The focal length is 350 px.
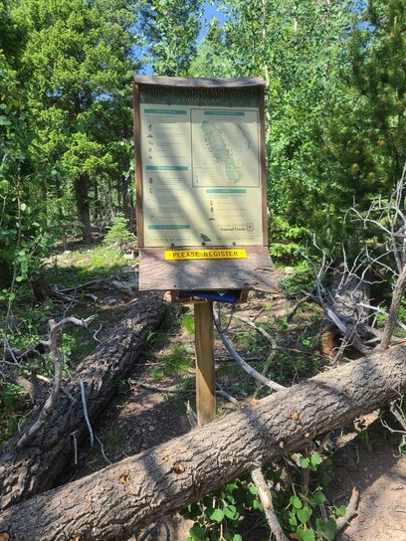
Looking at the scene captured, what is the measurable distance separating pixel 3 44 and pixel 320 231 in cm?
607

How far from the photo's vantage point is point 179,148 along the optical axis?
2.05 meters

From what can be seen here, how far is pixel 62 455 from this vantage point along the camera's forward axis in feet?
8.54

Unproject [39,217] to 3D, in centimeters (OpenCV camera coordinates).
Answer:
(-179, -58, 387)

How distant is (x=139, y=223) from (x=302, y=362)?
2594mm

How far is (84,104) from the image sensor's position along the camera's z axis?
1446cm

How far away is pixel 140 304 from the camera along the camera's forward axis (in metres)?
5.21

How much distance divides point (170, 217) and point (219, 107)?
27.7 inches

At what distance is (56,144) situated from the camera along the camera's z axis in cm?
1300

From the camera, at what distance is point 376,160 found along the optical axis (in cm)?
485

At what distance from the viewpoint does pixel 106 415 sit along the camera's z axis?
3310mm

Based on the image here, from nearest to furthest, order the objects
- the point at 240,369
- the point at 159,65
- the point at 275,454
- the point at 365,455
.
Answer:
the point at 275,454
the point at 365,455
the point at 240,369
the point at 159,65

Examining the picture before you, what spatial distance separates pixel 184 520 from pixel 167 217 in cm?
194

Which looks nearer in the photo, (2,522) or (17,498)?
(2,522)

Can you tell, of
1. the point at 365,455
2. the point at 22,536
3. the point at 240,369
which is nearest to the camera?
the point at 22,536

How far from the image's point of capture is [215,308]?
3.61 m

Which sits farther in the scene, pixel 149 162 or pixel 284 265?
pixel 284 265

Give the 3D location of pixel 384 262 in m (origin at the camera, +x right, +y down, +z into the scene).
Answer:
(2.62, -0.12, 5.10)

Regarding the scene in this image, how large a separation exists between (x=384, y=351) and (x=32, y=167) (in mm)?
5034

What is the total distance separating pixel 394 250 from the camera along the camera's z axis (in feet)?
9.69

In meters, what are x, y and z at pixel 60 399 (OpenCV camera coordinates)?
(-1.21, 1.09, 2.98)

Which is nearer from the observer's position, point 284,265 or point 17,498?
point 17,498

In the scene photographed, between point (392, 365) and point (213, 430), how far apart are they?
1450 millimetres
